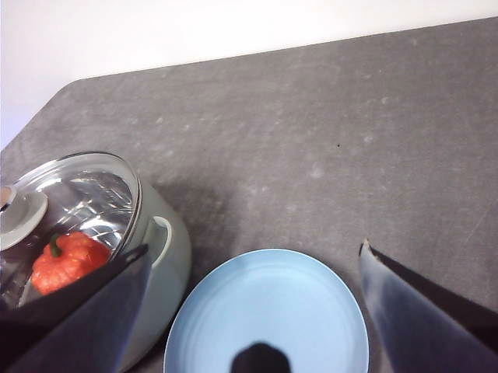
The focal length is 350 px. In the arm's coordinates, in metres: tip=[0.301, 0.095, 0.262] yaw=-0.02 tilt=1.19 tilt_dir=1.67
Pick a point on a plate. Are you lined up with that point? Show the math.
Plate: at (268, 311)
Spot straight below the gripper: below the picture
Gap right in the picture ~ -0.050 m
Gap up in the picture ~ 0.096 m
Picture right, in the arm's axes = (cos(yaw), sin(yaw)) = (cos(-0.02), sin(-0.02)) = (1.000, -0.020)
Picture up, in the arm's axes = (-sin(yaw), cos(yaw)) = (0.020, 1.000)
Move = gap right * picture right + gap up * picture up = -0.050 * (1.000, -0.020) + 0.096 * (0.020, 1.000) = (-0.048, 0.097) m
New position = tip + move = (0.301, 0.095) + (-0.048, 0.097) = (0.253, 0.192) m
Length of the move = sqrt((-0.048)**2 + 0.097**2) = 0.108 m
Lined up (within 0.02 m)? 0.108 >= 0.02, so no
